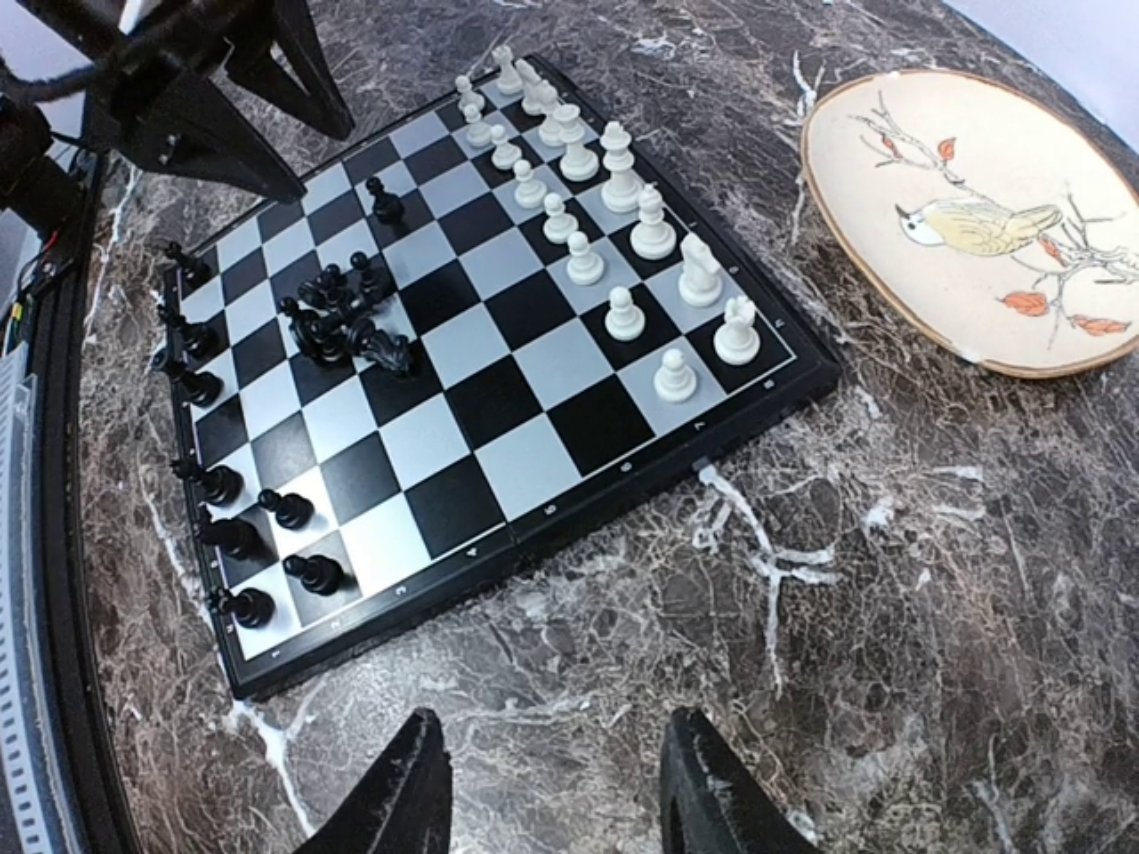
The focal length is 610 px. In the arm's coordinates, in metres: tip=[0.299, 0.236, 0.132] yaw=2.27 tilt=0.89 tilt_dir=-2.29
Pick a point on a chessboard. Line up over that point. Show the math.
Chessboard: pixel (445, 475)
Spot straight below the gripper: (619, 710)
Error right in the image ≈ -0.063 m
Error up in the image ≈ 0.090 m
Image right, in the arm's axes = (cos(yaw), sin(yaw)) = (cos(2.27), sin(2.27)) = (-0.644, 0.765)
Image up, in the arm's axes = (-sin(yaw), cos(yaw)) = (-0.765, -0.644)
Move = error right × image right + error up × image up = -0.063 × (-0.644, 0.765) + 0.090 × (-0.765, -0.644) = (-0.028, -0.106) m
New position = tip + move = (0.299, 0.236) + (-0.028, -0.106) = (0.271, 0.130) m
Distance to move = √((-0.028)² + (-0.106)²) = 0.110 m
Lined up to begin with (within 0.02 m)? 0.110 ≥ 0.02, so no
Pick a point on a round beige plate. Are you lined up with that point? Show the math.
Round beige plate: pixel (974, 205)
Spot straight below the gripper: (619, 710)
Error right in the image ≈ 0.193 m
Error up in the image ≈ 0.208 m
Image right, in the arm's axes = (cos(yaw), sin(yaw)) = (cos(2.27), sin(2.27)) = (-0.644, 0.765)
Image up, in the arm's axes = (-sin(yaw), cos(yaw)) = (-0.765, -0.644)
Move = error right × image right + error up × image up = 0.193 × (-0.644, 0.765) + 0.208 × (-0.765, -0.644) = (-0.283, 0.014) m
New position = tip + move = (0.299, 0.236) + (-0.283, 0.014) = (0.016, 0.250) m
Distance to move = √((-0.283)² + 0.014²) = 0.283 m
Lined up (within 0.02 m)? 0.283 ≥ 0.02, so no
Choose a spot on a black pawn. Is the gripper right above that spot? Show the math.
Black pawn: pixel (290, 507)
Spot straight below the gripper: (619, 710)
Error right in the image ≈ -0.130 m
Error up in the image ≈ 0.077 m
Image right, in the arm's axes = (cos(yaw), sin(yaw)) = (cos(2.27), sin(2.27)) = (-0.644, 0.765)
Image up, in the arm's axes = (-sin(yaw), cos(yaw)) = (-0.765, -0.644)
Move = error right × image right + error up × image up = -0.130 × (-0.644, 0.765) + 0.077 × (-0.765, -0.644) = (0.025, -0.149) m
New position = tip + move = (0.299, 0.236) + (0.025, -0.149) = (0.324, 0.087) m
Distance to move = √(0.025² + (-0.149)²) = 0.151 m
Lined up (within 0.02 m)? 0.151 ≥ 0.02, so no
